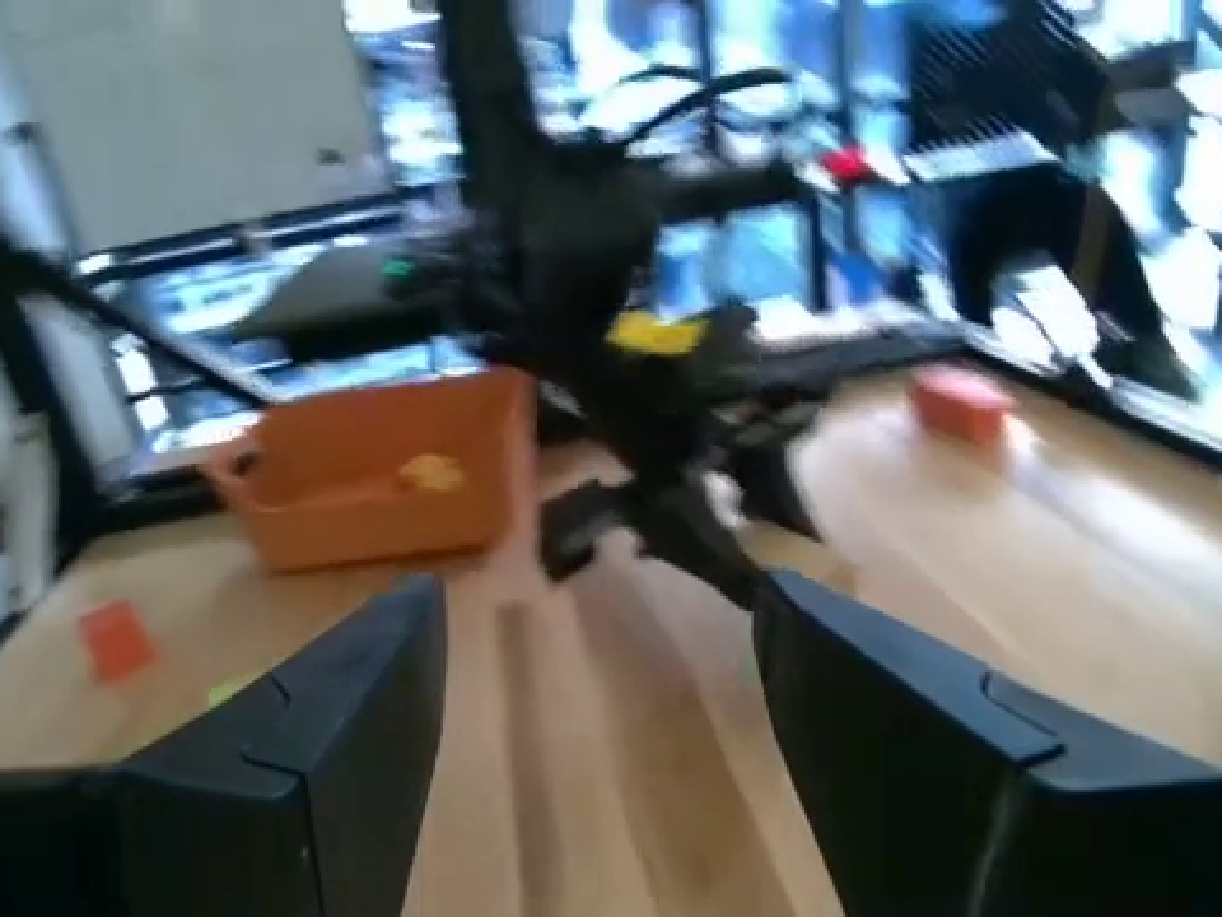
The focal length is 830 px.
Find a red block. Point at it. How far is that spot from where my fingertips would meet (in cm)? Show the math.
Where the fingertips would meet: pixel (612, 602), depth ≈ 10.9 cm
Red block: pixel (113, 627), depth ≈ 45.9 cm
Ahead = object depth - fingertip depth = 45.9 - 10.9 = 35.0 cm
Right of the fingertips ≈ -24.4 cm
Down from the fingertips ≈ 7.4 cm
Straight-line distance = √(ahead² + right² + down²) = √(35.0² + (-24.4)² + 7.4²) = 43.3 cm
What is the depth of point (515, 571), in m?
0.49
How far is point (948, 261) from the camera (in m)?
2.72
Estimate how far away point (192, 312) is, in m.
3.12
